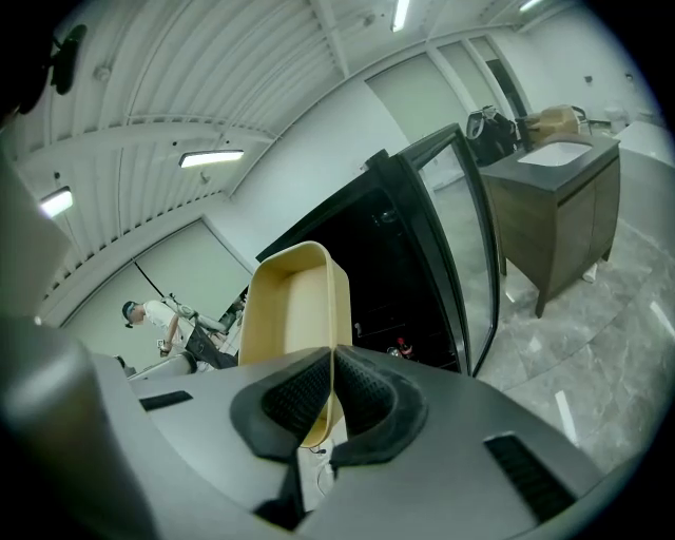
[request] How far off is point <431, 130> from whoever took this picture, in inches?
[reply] approximately 86.1 inches
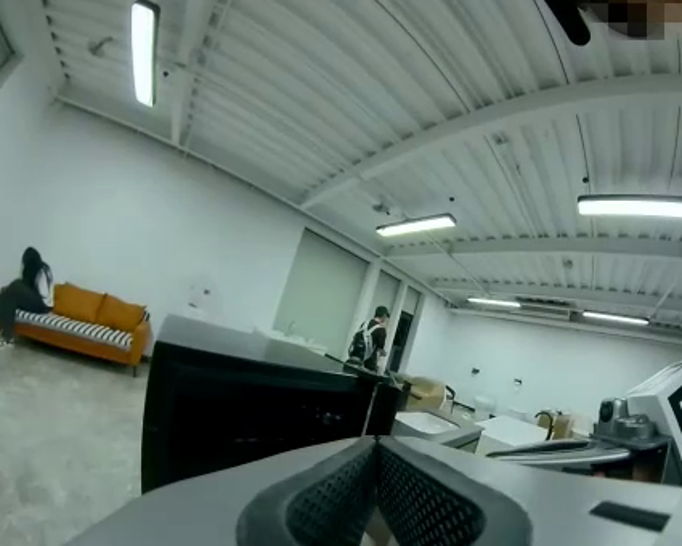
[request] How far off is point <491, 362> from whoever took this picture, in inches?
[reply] approximately 175.9 inches
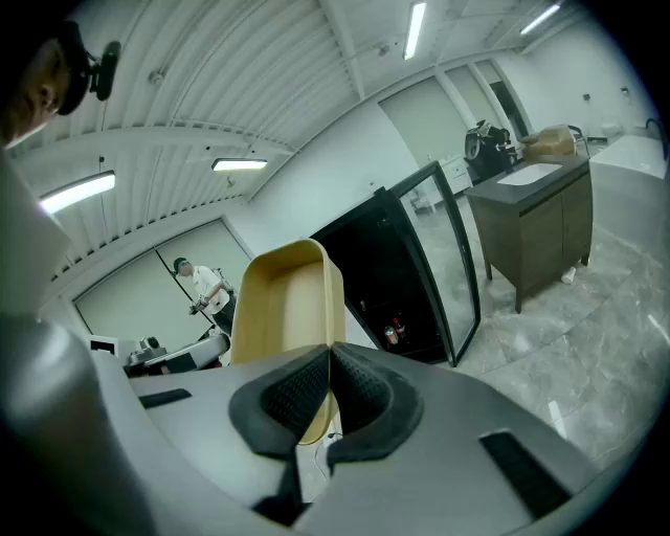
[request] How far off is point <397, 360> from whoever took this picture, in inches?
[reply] approximately 3.0 inches
